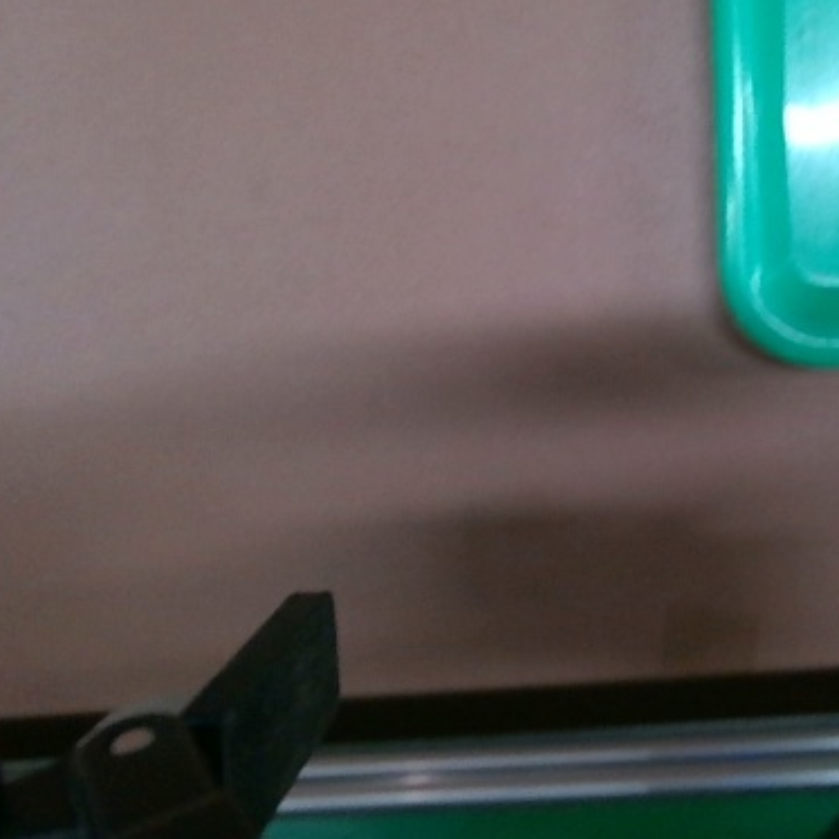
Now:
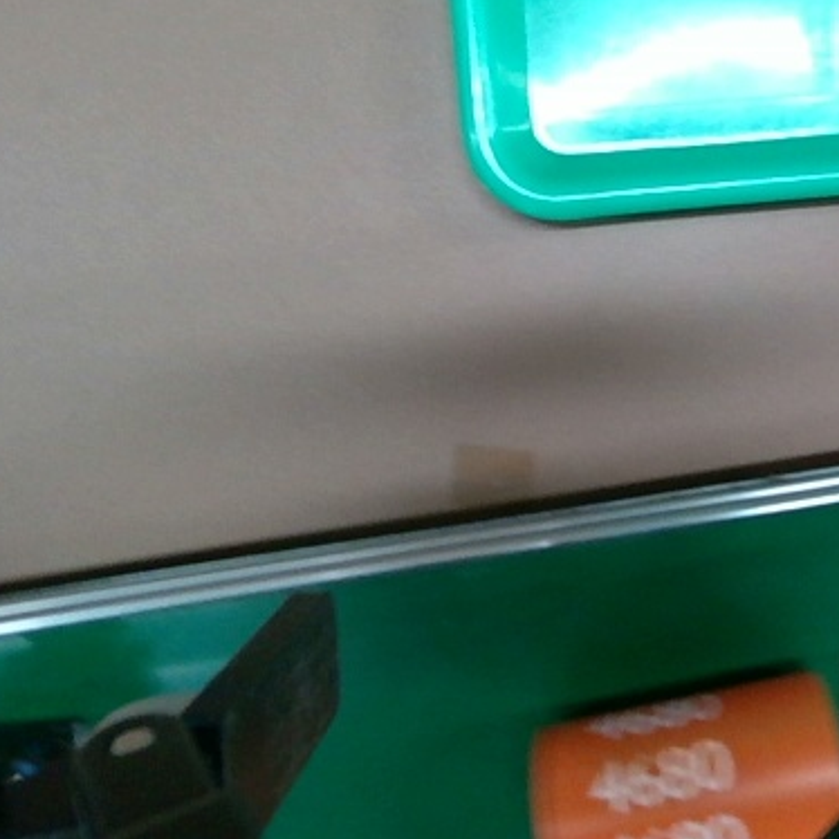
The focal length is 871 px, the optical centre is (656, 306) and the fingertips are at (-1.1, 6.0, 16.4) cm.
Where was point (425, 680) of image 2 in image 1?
out of view
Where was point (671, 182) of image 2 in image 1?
out of view
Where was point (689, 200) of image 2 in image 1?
out of view
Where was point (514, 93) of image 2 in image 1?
[775, 215]
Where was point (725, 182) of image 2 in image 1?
out of view
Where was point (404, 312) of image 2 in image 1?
[623, 451]
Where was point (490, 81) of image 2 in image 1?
[755, 208]
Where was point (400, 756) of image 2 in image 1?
out of view
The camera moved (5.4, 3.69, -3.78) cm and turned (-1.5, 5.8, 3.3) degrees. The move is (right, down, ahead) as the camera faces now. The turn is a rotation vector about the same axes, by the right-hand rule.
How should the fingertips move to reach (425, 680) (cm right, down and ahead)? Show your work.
Same point in image 1: out of view, so can't triangulate
Depth ≈ 24.8 cm
Right of the camera ≈ -6.6 cm
Down from the camera ≈ 10.8 cm
From the fingertips = (right, down, depth) − fingertips = (-6.6, 10.8, 24.8) − (-1.1, 6.0, 16.4) = (-5.5, 4.8, 8.4) cm
Would the fingertips close on that exact spot? no
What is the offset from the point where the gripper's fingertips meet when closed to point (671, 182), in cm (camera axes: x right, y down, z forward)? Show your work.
Same point in image 1: out of view, so can't triangulate
Depth ≈ 28.1 cm
Right of the camera = (x − centre x) × depth ÷ focal length = (671 − 656) × 28.1 ÷ 871 = 0.5 cm
Down from the camera = (y − centre y) × depth ÷ focal length = (182 − 306) × 28.1 ÷ 871 = -4.0 cm
From the fingertips = (right, down, depth) − fingertips = (0.5, -4.0, 28.1) − (-1.1, 6.0, 16.4) = (1.6, -10.0, 11.7) cm
Would the fingertips close on that exact spot? no
